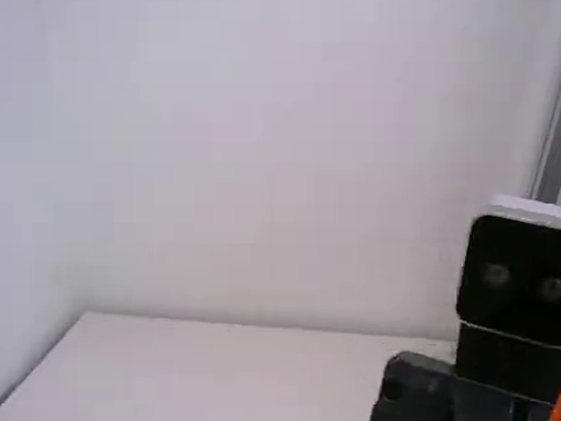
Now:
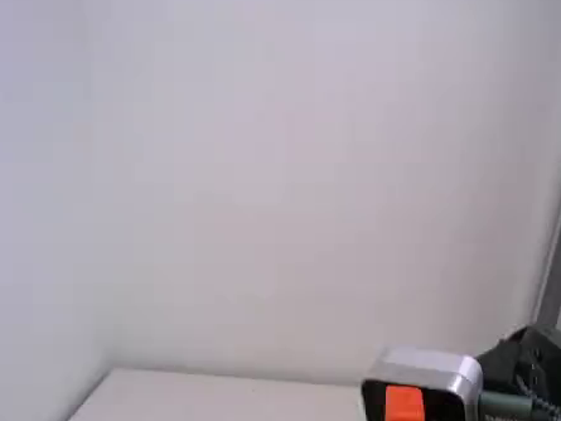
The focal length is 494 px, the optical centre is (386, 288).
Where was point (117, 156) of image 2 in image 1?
[81, 86]
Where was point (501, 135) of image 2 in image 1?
[486, 75]
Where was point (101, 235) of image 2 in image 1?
[66, 171]
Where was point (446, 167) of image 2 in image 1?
[430, 107]
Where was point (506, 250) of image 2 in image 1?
[487, 196]
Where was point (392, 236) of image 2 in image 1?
[373, 179]
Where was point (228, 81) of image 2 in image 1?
[200, 6]
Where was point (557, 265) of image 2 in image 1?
hidden
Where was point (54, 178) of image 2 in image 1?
[11, 105]
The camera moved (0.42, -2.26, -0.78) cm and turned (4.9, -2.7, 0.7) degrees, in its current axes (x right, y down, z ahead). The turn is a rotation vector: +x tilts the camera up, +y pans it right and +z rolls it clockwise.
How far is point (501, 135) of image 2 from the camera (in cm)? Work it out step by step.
Match in image 1: (486, 75)
Lens distortion: small
Corrected for the turn = (486, 75) rotated by (-4.9, 2.7, -0.7) degrees = (505, 120)
Parallax in y = 120 - 135 = -15 px
Pixels from centre = 120 - 288 = -168 px
Depth = (focal length * move down - pixels from centre * move ahead) / parallax = (494 * (-2.26) - (-168) * (-0.78)) / (-15) = (-1116.44 - 131.04) / (-15) = -1247.48 / (-15) = 83.2 cm
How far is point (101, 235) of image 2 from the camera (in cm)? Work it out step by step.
Match in image 1: (66, 171)
Lens distortion: small
Corrected for the turn = (66, 171) rotated by (-4.9, 2.7, -0.7) degrees = (102, 221)
Parallax in y = 221 - 235 = -14 px
Pixels from centre = 221 - 288 = -67 px
Depth = (focal length * move down - pixels from centre * move ahead) / parallax = (494 * (-2.26) - (-67) * (-0.78)) / (-14) = (-1116.44 - 52.26) / (-14) = -1168.7 / (-14) = 83.5 cm
